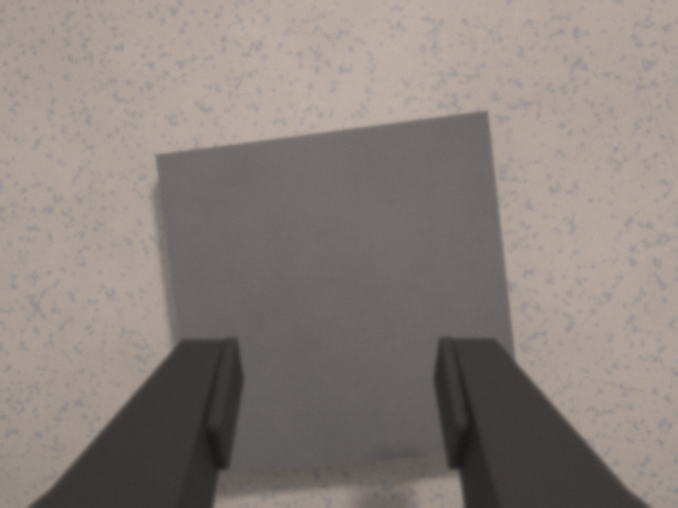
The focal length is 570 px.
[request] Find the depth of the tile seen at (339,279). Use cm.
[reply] 11.4 centimetres
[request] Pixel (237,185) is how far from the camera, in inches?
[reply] 4.5 inches
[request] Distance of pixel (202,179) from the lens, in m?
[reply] 0.114 metres
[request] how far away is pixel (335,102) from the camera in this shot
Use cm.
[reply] 11.8 centimetres
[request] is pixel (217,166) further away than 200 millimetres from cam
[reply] no
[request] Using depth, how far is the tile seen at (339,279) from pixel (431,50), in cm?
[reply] 5.0 centimetres
